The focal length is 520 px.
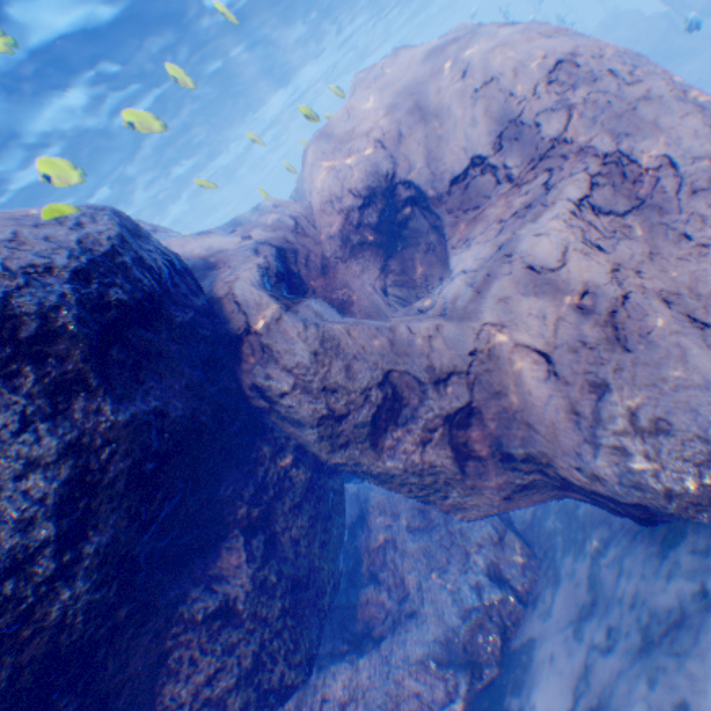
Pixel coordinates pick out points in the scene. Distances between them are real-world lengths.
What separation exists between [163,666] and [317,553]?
6.60ft

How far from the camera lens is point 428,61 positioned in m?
6.98

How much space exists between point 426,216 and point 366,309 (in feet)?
4.90

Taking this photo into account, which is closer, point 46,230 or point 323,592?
point 46,230

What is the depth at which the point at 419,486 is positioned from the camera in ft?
19.0

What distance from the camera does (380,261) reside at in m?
7.27

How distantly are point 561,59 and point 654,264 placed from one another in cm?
271

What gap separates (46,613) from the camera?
140 inches

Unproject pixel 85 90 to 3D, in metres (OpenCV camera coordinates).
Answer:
(-7.97, -7.87, 14.58)

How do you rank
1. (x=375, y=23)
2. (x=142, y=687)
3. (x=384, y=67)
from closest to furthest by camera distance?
(x=142, y=687)
(x=384, y=67)
(x=375, y=23)

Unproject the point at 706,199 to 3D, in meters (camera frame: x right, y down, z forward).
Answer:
(3.41, -1.53, 4.88)

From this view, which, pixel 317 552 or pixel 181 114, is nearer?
pixel 317 552

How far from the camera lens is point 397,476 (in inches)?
227

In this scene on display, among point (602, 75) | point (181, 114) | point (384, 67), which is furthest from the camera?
point (181, 114)

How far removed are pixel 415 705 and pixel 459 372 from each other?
12.3ft

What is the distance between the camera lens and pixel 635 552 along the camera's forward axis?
5.02 meters

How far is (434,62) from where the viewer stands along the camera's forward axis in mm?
6845

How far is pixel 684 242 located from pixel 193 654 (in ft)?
19.2

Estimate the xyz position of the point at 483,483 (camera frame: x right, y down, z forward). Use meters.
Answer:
(1.35, 1.30, 5.68)

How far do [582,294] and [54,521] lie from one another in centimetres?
460

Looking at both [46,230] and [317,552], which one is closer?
[46,230]

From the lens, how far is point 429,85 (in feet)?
21.8

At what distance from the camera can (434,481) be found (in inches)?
226
